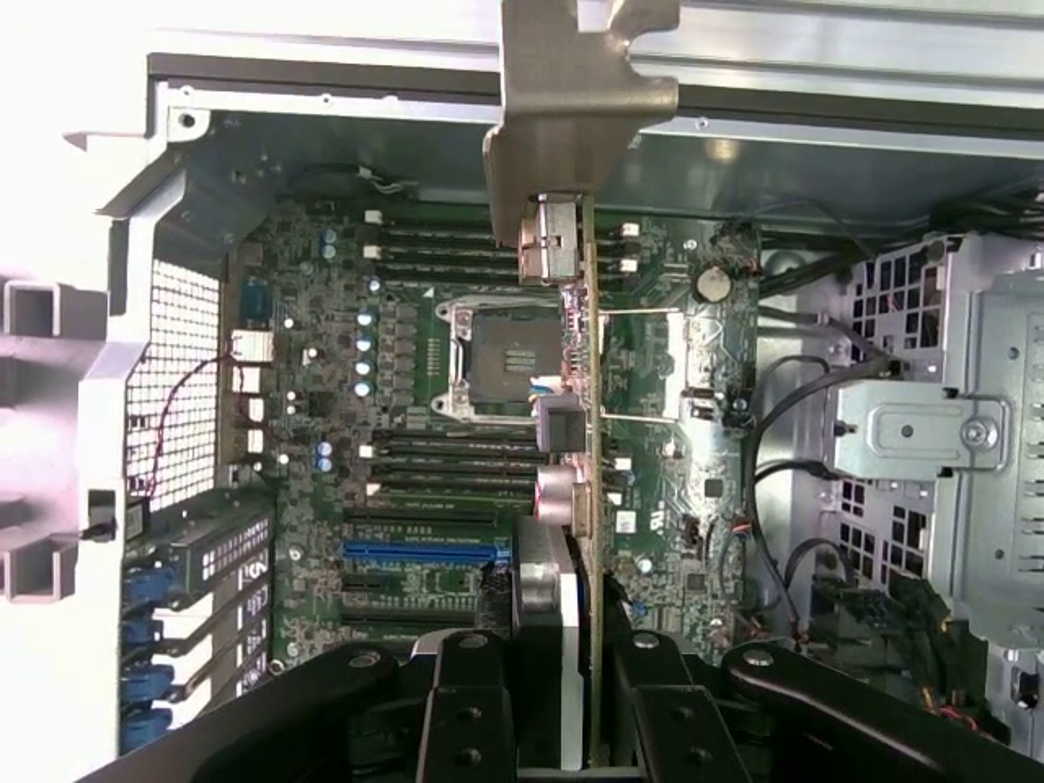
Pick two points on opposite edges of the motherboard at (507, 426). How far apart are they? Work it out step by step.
Physical span ≈ 28.6 cm
Edge pixels: (264, 431), (749, 422)
Apparent span = √((749 − 264)² + (431 − 422)²) = 485 px
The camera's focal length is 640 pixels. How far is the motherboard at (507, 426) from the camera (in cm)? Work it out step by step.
Depth = focal length × physical span ÷ apparent span = 640 × 28.6 ÷ 485 = 37.7 cm
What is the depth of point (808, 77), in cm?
40.2
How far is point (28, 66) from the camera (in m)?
0.389
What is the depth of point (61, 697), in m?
0.401
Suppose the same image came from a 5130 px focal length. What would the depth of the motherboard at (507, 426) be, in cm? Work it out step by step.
Depth = focal length × physical span ÷ apparent span = 5130 × 28.6 ÷ 485 = 302.5 cm
